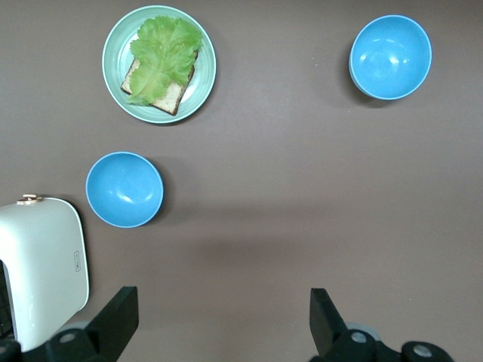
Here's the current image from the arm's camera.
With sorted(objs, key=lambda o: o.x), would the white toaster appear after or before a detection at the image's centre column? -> before
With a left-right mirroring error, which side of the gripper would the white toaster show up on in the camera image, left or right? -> right
